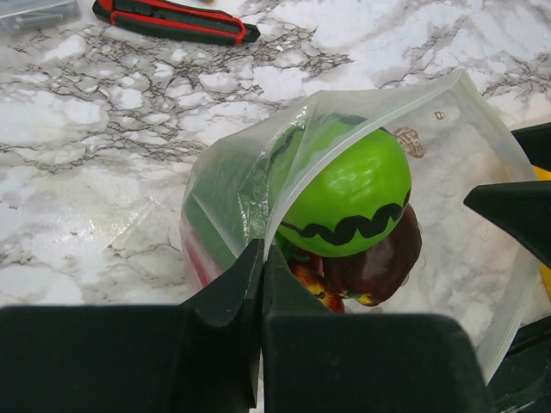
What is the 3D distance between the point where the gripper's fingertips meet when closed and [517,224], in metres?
0.129

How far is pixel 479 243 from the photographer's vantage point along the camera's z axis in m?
0.430

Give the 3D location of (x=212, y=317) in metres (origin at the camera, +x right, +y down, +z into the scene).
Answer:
(-0.014, 0.022, 0.070)

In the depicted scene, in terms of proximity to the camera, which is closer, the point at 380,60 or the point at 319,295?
the point at 319,295

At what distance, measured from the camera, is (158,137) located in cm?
33.5

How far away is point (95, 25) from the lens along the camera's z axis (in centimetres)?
32.8

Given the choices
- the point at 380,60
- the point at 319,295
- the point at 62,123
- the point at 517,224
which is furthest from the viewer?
the point at 380,60

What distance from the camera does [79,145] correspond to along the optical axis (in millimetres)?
314

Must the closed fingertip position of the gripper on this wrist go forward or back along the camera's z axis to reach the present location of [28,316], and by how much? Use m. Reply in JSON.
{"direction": "back", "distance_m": 0.117}

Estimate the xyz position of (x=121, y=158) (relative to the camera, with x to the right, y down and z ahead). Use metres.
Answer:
(-0.150, -0.050, 0.324)

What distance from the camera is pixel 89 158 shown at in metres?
0.316

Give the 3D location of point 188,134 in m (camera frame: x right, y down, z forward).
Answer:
(-0.091, -0.078, 0.343)

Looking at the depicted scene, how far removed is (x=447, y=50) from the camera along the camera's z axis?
0.446 metres

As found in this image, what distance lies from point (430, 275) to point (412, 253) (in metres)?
0.226

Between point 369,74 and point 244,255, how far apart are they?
362 millimetres

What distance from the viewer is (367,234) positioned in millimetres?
167

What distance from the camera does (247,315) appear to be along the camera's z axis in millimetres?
77

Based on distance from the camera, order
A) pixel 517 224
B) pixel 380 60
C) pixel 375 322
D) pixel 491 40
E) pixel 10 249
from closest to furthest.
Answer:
pixel 375 322 < pixel 517 224 < pixel 10 249 < pixel 380 60 < pixel 491 40

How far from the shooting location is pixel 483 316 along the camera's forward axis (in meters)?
0.422

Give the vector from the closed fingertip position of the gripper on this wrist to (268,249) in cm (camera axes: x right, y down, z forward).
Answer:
(0.3, -0.4, -1.9)

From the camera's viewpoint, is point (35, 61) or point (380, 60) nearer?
point (35, 61)

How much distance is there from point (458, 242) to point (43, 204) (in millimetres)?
458

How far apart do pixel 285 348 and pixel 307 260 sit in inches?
7.81

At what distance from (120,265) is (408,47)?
42.5 cm

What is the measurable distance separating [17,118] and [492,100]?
0.560 meters

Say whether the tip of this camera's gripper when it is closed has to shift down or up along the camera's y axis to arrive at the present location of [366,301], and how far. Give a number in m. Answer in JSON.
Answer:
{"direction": "down", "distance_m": 0.038}
